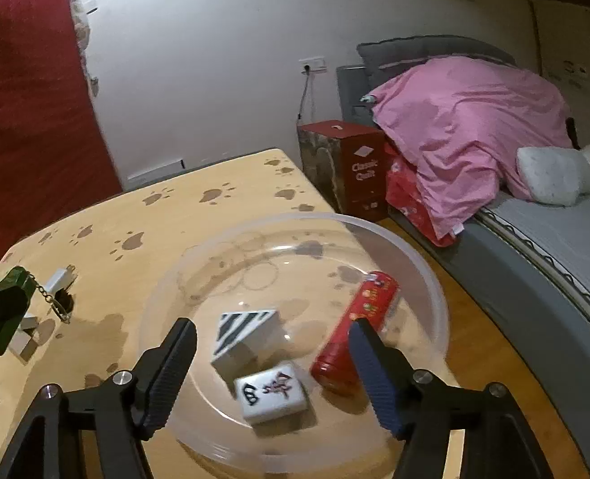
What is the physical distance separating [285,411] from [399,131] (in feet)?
4.515

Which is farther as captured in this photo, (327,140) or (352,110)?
(352,110)

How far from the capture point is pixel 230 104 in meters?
1.527

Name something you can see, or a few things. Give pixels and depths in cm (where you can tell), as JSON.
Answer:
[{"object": "red tube", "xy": [341, 349], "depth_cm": 15.6}, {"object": "zebra-striped box", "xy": [244, 333], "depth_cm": 17.2}, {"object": "clear plastic bowl", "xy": [430, 293]}, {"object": "mahjong tile", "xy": [273, 391], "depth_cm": 14.6}]

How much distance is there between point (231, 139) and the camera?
1.641m

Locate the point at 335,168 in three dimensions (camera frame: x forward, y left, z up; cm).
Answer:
(138.3, -20.9, 36.0)

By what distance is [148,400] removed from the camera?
5.9 centimetres

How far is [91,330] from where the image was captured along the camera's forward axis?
21.9 cm

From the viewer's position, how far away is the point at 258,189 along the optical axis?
1.359 feet

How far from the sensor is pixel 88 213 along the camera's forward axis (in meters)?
0.471

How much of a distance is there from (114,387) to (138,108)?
1.796 metres

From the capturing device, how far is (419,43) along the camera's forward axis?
4.460ft

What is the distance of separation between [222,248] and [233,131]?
154.7cm

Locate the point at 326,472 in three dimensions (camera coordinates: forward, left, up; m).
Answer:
(0.116, -0.021, -0.131)

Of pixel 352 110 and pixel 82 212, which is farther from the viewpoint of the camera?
pixel 352 110

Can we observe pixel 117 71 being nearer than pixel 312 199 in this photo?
No

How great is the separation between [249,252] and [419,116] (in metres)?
1.149

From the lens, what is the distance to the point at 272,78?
151.1cm
